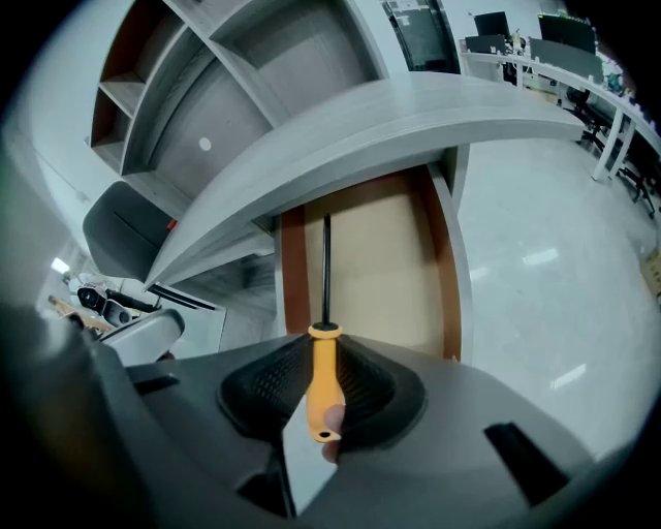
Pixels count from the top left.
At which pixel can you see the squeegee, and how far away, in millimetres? I don't see any squeegee in this image.
Is the orange-handled screwdriver more distant from the camera than 44 millimetres? (Y/N) Y
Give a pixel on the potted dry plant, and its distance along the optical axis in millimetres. I can't answer that: there isn't a potted dry plant in the photo.
Where in the image can you see the open brown-sided wooden drawer? (384, 271)
Give the depth of pixel (351, 154) relative to the camera. A rough figure will do. Approximately 63 millimetres.
